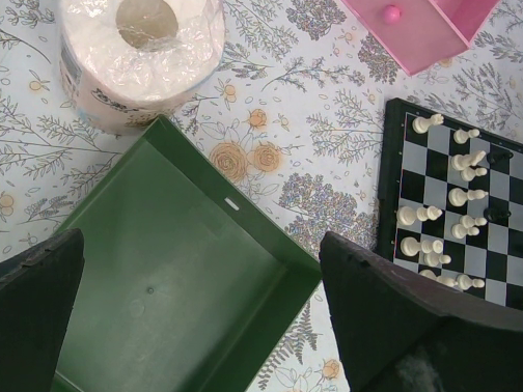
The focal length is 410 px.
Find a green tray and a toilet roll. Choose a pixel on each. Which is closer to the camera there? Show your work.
Green tray: at (194, 284), depth: about 35.1 cm
Toilet roll: at (141, 17), depth: about 26.2 cm
Depths: 26.2 < 35.1
Answer: toilet roll
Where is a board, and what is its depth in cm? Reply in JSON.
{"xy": [417, 175], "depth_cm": 42.9}
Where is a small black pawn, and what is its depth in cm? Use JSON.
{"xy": [494, 158], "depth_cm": 47.1}
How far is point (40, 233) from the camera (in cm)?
32.0
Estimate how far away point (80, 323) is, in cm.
31.8
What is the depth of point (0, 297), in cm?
8.9
